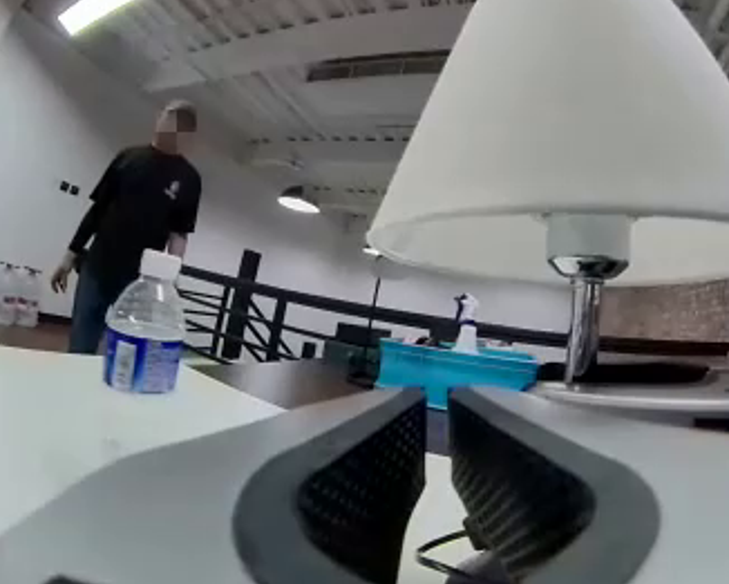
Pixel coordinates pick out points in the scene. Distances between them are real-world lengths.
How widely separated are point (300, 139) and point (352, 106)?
183.1 cm

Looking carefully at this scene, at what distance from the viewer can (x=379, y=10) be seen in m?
1.854

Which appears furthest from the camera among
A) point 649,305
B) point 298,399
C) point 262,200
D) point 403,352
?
point 262,200

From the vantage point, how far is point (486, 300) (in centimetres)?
526.0

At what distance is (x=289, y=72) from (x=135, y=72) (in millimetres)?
1802

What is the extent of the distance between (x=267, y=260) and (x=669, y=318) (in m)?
5.642

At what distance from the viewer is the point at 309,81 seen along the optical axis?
2.516m

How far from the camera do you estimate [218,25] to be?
2289 millimetres

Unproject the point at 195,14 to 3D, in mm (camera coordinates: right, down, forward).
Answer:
(-1559, -2226, 2180)

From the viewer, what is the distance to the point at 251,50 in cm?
237.7

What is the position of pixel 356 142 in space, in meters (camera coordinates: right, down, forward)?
(-0.142, -1.886, 4.014)

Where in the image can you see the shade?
(587,128)

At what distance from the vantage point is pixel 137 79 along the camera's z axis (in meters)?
2.962

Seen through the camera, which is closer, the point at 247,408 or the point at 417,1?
the point at 247,408

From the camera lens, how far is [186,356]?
3097 millimetres

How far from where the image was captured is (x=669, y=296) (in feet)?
9.158

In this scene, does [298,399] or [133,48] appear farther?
[133,48]

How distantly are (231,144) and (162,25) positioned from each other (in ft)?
6.726
